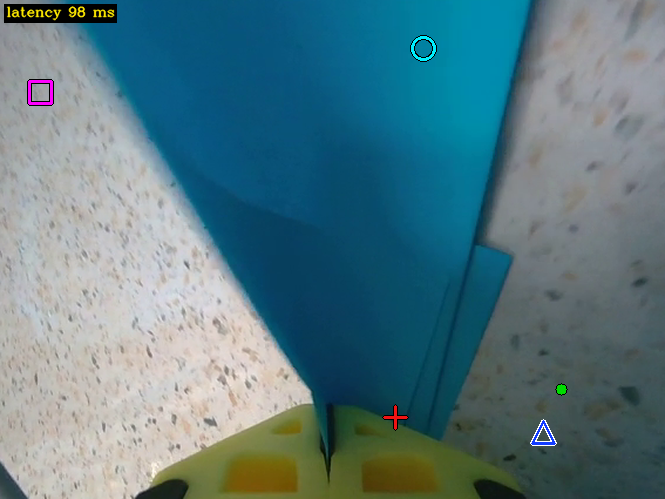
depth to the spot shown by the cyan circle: 3.3 in
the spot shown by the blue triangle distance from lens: 3.0 in
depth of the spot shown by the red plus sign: 3.7 in
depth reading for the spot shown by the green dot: 3.0 in
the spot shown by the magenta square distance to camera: 7.5 in
